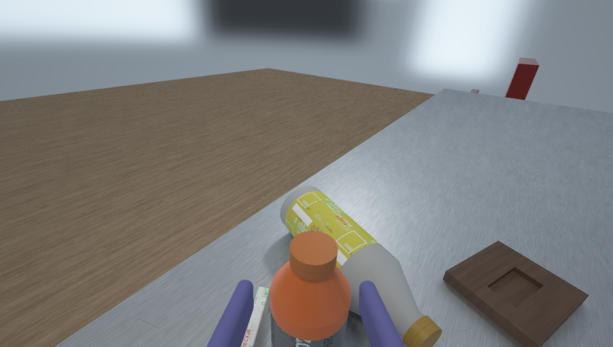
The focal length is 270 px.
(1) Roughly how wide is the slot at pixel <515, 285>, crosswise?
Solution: Approximately 2.9 centimeters.
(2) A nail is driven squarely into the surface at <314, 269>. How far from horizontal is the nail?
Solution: Approximately 0°.
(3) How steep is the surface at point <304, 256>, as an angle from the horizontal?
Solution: Approximately 0°.
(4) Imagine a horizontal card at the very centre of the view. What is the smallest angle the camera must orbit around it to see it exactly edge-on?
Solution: Approximately 28°.
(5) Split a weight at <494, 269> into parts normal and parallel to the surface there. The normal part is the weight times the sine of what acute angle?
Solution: Approximately 90°.
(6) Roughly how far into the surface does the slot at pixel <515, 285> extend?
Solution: Approximately 0.6 centimeters.
